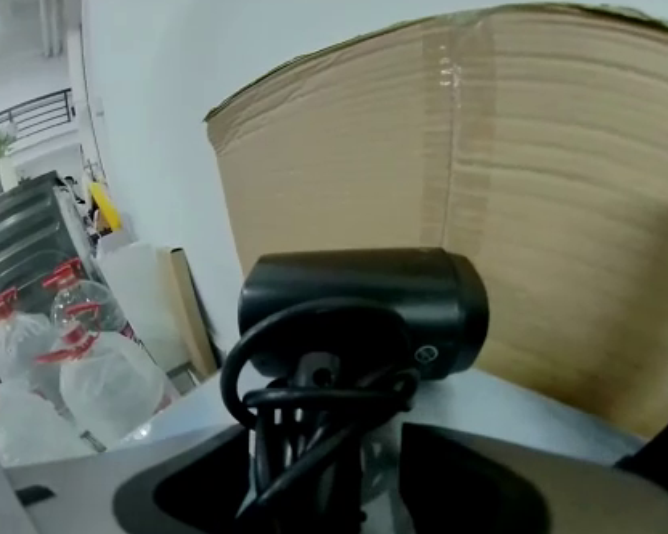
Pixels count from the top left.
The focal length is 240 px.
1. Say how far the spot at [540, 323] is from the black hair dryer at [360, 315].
4.2 inches
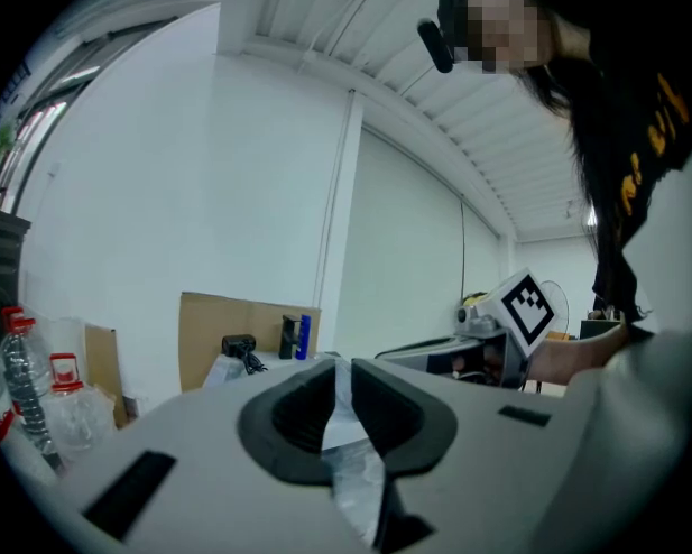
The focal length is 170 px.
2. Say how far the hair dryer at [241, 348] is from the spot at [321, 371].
22.6 inches
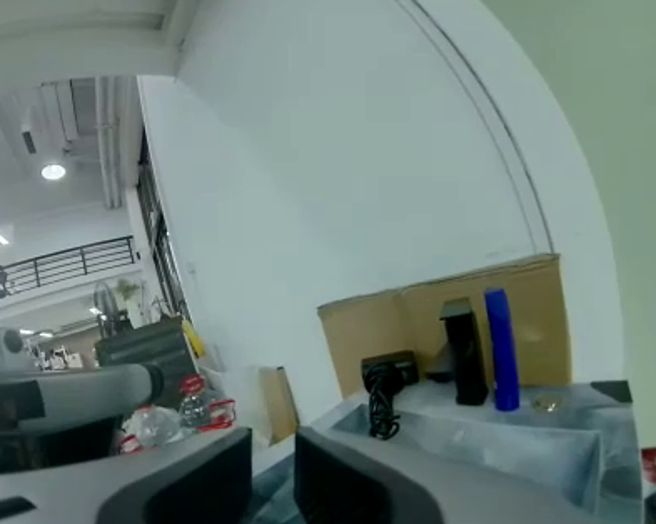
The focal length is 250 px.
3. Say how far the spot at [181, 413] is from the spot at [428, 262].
45.5 inches
